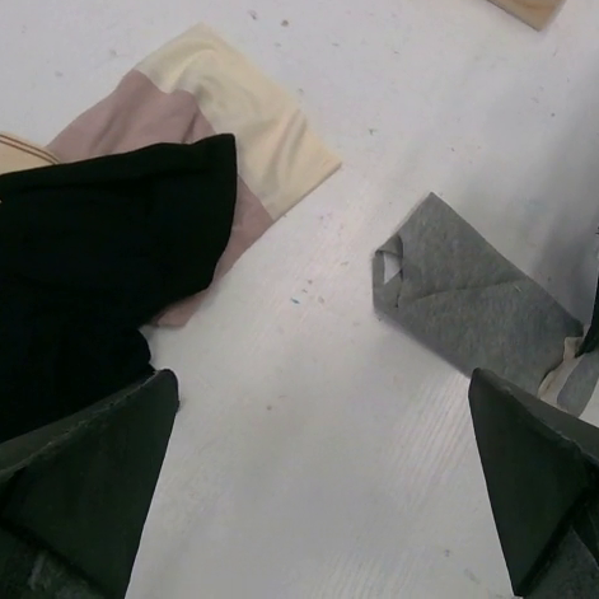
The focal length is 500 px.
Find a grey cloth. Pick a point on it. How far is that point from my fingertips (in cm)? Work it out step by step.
Where the fingertips would meet: at (324, 379), depth ≈ 14.8 cm
Grey cloth: at (458, 296), depth ≈ 38.4 cm
Forward = object depth - fingertip depth = 38.4 - 14.8 = 23.6 cm
Right of the fingertips ≈ 9.1 cm
Down from the fingertips ≈ -2.5 cm
Distance = sqrt(forward^2 + right^2 + down^2) = sqrt(23.6^2 + 9.1^2 + (-2.5)^2) = 25.4 cm
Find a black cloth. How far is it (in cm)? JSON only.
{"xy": [54, 275], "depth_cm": 31.0}
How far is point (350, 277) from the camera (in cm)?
37.5
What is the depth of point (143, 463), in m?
0.12
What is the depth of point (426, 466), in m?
0.35
